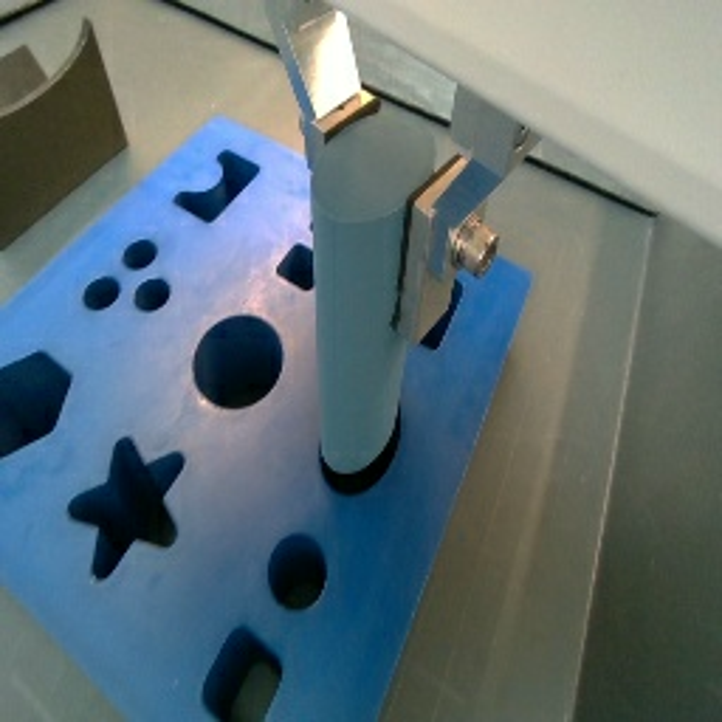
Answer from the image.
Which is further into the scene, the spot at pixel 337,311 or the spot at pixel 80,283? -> The spot at pixel 80,283
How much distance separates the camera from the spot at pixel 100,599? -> 15.9 cm
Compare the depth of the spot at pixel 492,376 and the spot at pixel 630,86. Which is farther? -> The spot at pixel 492,376
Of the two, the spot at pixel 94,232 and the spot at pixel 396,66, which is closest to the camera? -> The spot at pixel 94,232
